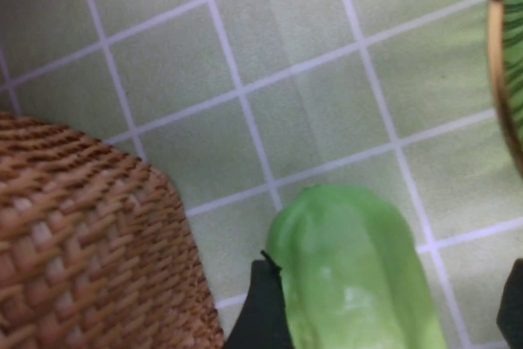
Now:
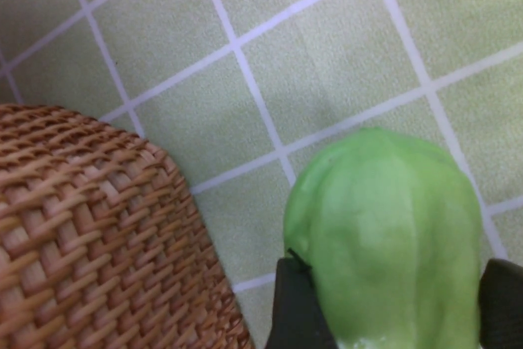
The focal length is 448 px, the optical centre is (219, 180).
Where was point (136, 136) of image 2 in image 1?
[140, 160]
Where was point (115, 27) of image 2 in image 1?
[130, 62]
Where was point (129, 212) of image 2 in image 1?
[148, 224]
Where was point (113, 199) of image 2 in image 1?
[137, 210]
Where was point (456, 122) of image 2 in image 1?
[416, 173]
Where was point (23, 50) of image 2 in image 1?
[32, 70]
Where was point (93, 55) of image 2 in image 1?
[105, 84]
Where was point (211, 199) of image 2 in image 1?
[203, 222]
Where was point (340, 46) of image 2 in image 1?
[329, 103]
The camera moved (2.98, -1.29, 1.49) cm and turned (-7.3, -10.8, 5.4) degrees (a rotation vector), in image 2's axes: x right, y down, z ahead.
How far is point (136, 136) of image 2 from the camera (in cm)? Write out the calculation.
Same point in image 1: (140, 160)
Lens distortion: small
Corrected for the turn = (140, 160) rotated by (7.3, 10.8, -5.4) degrees = (221, 106)
Shift in x = 221 - 136 = 85 px
Pixels from centre = 221 - 219 = 2 px
Depth = (focal length * move right - pixels from centre * move ahead) / shift = (448 * 2.98 - 2 * 1.49) / 85 = (1335.04 - 2.98) / 85 = 1332.06 / 85 = 15.7 cm
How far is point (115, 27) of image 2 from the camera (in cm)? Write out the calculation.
Same point in image 1: (130, 62)
Lens distortion: small
Corrected for the turn = (130, 62) rotated by (7.3, 10.8, -5.4) degrees = (200, 7)
Shift in x = 200 - 115 = 85 px
Pixels from centre = 200 - 219 = -19 px
Depth = (focal length * move right - pixels from centre * move ahead) / shift = (448 * 2.98 - (-19) * 1.49) / 85 = (1335.04 - (-28.31)) / 85 = 1363.35 / 85 = 16.0 cm
